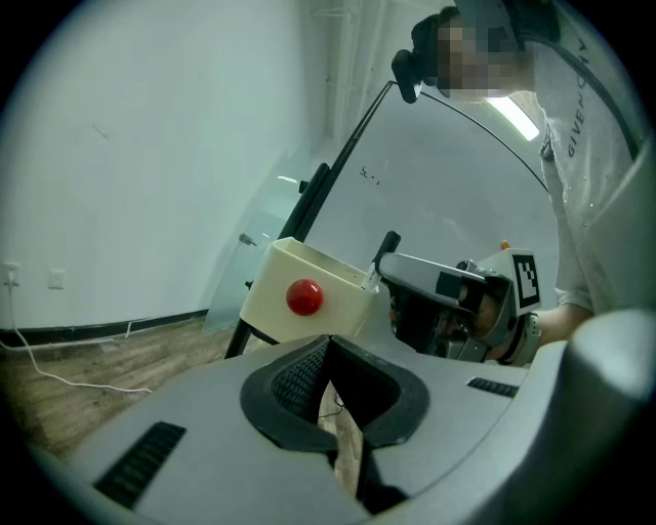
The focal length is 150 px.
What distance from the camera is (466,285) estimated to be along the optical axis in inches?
3.74

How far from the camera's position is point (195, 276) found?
4.245 feet

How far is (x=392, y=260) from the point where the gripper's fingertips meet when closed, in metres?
0.07

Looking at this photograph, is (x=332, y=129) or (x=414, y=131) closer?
(x=414, y=131)

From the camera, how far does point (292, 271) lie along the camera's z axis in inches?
5.56

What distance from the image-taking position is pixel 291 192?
2.28 m

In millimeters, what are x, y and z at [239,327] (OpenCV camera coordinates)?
(-153, 115, 231)

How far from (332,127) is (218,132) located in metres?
2.42

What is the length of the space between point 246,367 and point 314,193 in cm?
27.6

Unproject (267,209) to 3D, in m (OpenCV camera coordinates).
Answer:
(-0.848, -0.698, 1.982)

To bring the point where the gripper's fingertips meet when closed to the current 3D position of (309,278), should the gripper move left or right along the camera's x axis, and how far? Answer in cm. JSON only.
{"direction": "left", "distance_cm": 2.6}

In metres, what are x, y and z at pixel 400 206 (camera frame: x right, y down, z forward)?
(0.140, -0.106, 0.279)

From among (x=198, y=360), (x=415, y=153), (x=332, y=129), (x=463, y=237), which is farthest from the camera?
(x=332, y=129)

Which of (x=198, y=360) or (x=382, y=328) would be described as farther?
(x=198, y=360)

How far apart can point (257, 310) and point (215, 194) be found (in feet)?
5.16

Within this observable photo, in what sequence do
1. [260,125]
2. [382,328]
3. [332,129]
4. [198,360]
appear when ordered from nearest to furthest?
[382,328], [198,360], [260,125], [332,129]

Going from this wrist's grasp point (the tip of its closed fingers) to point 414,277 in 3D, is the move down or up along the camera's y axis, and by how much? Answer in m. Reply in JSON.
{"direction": "up", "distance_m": 0.040}

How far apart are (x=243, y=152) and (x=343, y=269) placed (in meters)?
1.72

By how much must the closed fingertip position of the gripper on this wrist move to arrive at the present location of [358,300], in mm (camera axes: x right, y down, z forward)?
(19, -16, 30)

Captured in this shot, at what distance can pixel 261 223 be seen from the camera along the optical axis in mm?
1965

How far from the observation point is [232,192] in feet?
4.45

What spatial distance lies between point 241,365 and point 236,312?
2.35 metres

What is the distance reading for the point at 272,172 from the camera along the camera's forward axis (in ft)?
5.83

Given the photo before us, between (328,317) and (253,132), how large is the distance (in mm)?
1865

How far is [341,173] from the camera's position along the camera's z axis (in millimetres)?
290

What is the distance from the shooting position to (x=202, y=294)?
145.7cm

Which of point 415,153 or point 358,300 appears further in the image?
point 415,153
